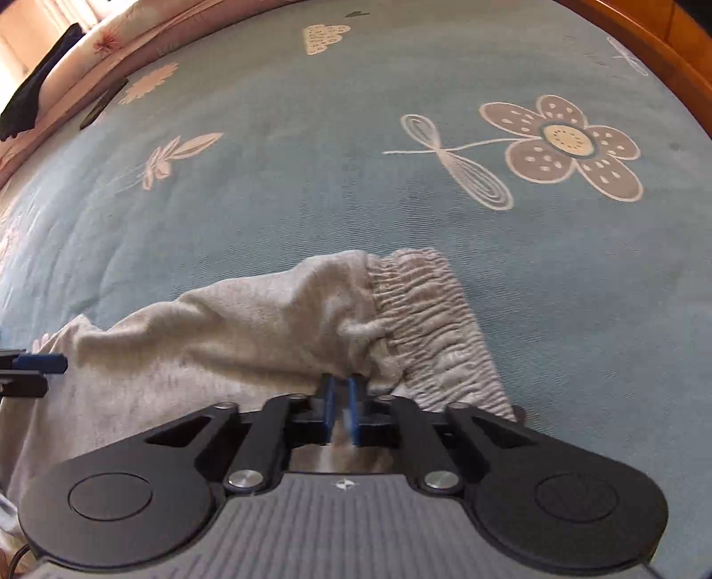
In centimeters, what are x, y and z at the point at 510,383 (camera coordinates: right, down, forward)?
(8.9, 4.1, 16.0)

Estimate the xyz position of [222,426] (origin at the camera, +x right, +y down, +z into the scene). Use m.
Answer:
(-0.033, 0.032, 0.080)

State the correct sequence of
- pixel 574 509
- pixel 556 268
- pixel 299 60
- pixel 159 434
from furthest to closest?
1. pixel 299 60
2. pixel 556 268
3. pixel 159 434
4. pixel 574 509

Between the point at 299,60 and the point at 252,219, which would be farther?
the point at 299,60

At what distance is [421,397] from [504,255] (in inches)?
4.63

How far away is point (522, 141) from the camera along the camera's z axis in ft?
0.723

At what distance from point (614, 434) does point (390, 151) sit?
25.7 cm

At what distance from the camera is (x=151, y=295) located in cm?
22.1

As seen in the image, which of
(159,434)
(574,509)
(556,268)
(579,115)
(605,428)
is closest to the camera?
(574,509)

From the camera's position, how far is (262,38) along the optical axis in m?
0.475

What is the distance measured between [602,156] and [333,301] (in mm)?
256

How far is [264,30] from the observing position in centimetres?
50.1

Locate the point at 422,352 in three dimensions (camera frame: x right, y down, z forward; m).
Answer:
(0.030, 0.018, 0.129)

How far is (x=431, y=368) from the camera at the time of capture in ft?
0.413

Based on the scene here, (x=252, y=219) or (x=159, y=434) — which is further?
(x=252, y=219)

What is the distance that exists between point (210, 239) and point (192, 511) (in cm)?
24.2

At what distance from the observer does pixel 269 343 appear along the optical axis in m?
0.144

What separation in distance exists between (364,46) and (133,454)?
487 mm

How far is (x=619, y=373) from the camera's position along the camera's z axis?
13.8cm

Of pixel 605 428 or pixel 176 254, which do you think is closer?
pixel 605 428

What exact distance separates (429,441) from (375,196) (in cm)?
19.9

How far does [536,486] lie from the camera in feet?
0.164

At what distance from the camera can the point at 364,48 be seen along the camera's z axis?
344mm
